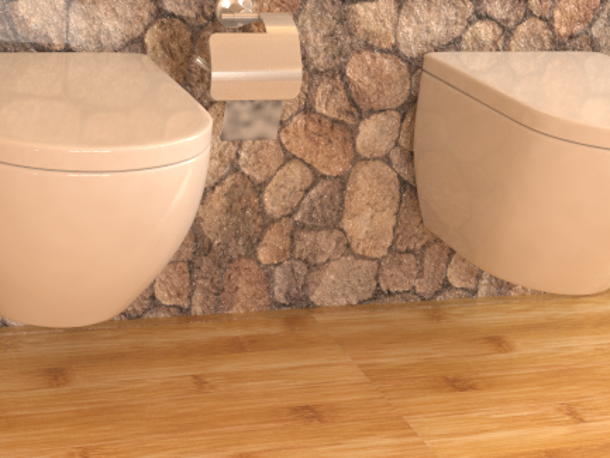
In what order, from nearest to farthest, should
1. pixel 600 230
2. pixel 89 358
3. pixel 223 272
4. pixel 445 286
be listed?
pixel 600 230 → pixel 89 358 → pixel 223 272 → pixel 445 286

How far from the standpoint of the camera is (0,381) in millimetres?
2014

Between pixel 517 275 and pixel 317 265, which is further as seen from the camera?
pixel 317 265

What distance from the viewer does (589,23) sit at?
2380 millimetres

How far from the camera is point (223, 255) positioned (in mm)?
2274

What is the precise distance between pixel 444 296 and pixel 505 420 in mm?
442

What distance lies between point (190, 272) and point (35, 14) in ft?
1.82

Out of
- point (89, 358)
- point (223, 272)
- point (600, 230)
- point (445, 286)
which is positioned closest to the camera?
point (600, 230)

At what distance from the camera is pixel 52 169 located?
5.15 ft

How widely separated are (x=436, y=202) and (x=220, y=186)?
1.29 feet

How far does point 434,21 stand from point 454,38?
0.05m

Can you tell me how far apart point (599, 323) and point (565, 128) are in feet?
2.29

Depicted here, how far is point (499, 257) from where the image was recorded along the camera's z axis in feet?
7.05

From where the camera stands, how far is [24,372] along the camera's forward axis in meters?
2.05

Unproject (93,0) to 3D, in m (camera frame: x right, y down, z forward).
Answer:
(-0.34, -0.37, 2.01)

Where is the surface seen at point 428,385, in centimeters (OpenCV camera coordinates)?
(21, 27, 218)

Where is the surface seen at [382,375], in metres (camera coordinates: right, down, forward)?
(0.13, 0.25, 2.19)

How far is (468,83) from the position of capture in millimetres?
2128

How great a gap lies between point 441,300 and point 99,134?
3.47 feet

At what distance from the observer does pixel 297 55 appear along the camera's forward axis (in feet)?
6.65

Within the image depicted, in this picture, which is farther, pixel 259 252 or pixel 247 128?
pixel 259 252

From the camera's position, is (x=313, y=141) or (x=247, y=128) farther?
(x=313, y=141)

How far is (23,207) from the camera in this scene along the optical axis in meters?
1.59
